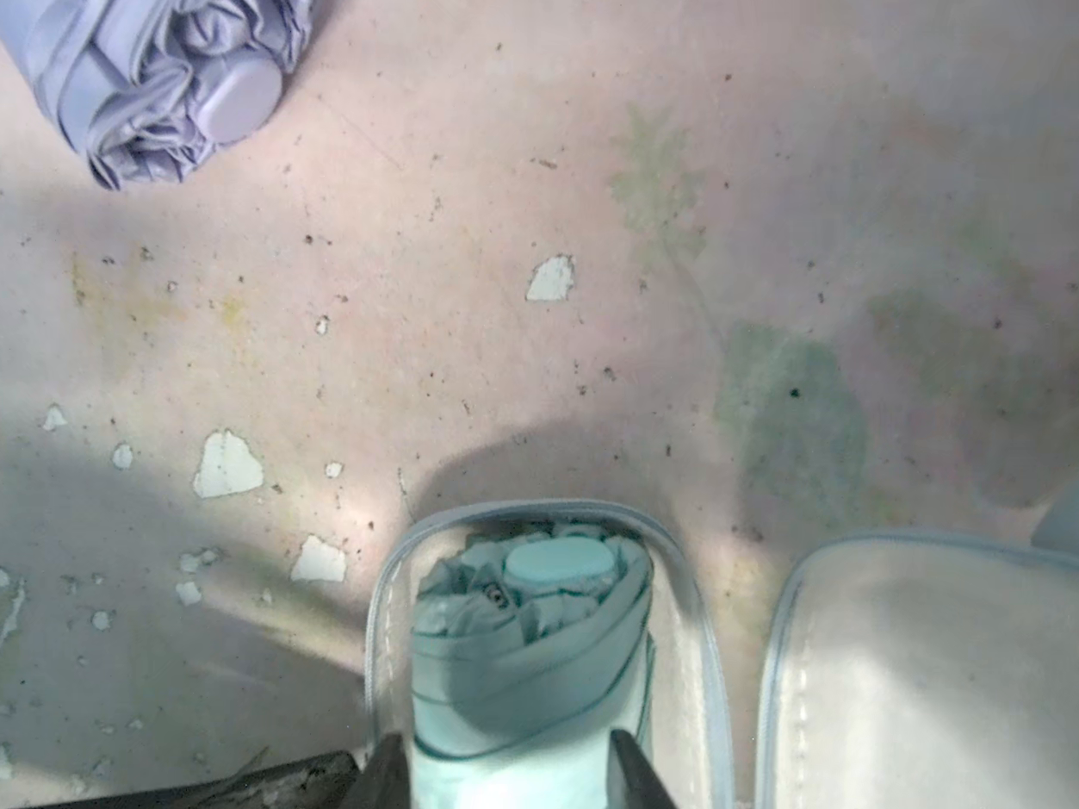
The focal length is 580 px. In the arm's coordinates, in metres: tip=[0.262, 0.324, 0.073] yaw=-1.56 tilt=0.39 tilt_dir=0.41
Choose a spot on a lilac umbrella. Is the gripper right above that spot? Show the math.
Lilac umbrella: at (143, 21)
Spot straight below the gripper: (510, 699)
Error right in the picture ≈ -0.072 m
Error up in the picture ≈ 0.121 m
Picture right, in the arm's axes = (cos(yaw), sin(yaw)) = (cos(-1.56), sin(-1.56)) = (0.011, -1.000)
Picture up, in the arm's axes = (-sin(yaw), cos(yaw)) = (1.000, 0.011)
Move = error right × picture right + error up × picture up = -0.072 × (0.011, -1.000) + 0.121 × (1.000, 0.011) = (0.120, 0.073) m
Target = tip + move = (0.262, 0.324) + (0.120, 0.073) = (0.382, 0.397) m
Distance to move = √(0.120² + 0.073²) = 0.140 m
Lined up (within 0.02 m)? 0.140 ≥ 0.02, so no
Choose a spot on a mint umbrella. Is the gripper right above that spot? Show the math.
Mint umbrella: at (519, 648)
Spot straight below the gripper: (510, 699)
Error right in the picture ≈ 0.002 m
Error up in the picture ≈ 0.008 m
Picture right, in the arm's axes = (cos(yaw), sin(yaw)) = (cos(-1.56), sin(-1.56)) = (0.011, -1.000)
Picture up, in the arm's axes = (-sin(yaw), cos(yaw)) = (1.000, 0.011)
Move = error right × picture right + error up × picture up = 0.002 × (0.011, -1.000) + 0.008 × (1.000, 0.011) = (0.008, -0.002) m
Target = tip + move = (0.262, 0.324) + (0.008, -0.002) = (0.270, 0.322) m
Distance to move = √(0.008² + (-0.002)²) = 0.008 m
Lined up (within 0.02 m)? 0.008 < 0.02, so yes
